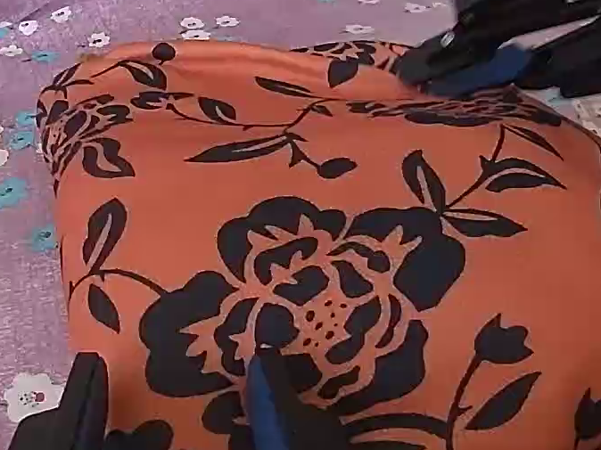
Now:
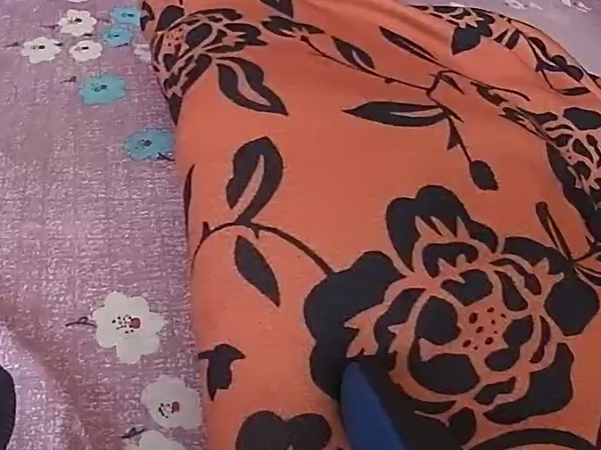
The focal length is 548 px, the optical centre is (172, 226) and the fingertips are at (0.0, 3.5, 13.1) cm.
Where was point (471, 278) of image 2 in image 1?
[304, 276]
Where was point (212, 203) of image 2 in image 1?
[74, 264]
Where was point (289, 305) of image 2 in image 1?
[127, 329]
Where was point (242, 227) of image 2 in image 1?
[93, 276]
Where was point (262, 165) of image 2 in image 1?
[110, 221]
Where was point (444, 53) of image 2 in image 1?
[322, 85]
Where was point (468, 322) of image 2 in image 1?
[306, 320]
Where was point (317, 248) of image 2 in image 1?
[152, 276]
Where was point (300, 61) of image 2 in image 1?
[158, 127]
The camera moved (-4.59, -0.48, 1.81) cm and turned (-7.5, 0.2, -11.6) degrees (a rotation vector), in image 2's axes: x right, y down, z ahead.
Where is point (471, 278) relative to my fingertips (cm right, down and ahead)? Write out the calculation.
Same point in image 1: (304, 276)
Lens distortion: too large to triangulate
Depth by eye ≈ 12.0 cm
Right of the camera ≈ 7.4 cm
Down from the camera ≈ 1.3 cm
Offset = (right, down, depth) − fingertips = (7.4, 1.3, 12.0) − (0.0, 3.5, 13.1) = (7.4, -2.2, -1.1) cm
Between the fingers? no
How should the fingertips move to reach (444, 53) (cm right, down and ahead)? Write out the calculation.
Same point in image 1: (322, 85)
Lens distortion: too large to triangulate
Depth by eye ≈ 22.1 cm
Right of the camera ≈ 12.5 cm
Down from the camera ≈ -8.0 cm
Offset = (right, down, depth) − fingertips = (12.5, -8.0, 22.1) − (0.0, 3.5, 13.1) = (12.5, -11.5, 9.0) cm
Between the fingers? no
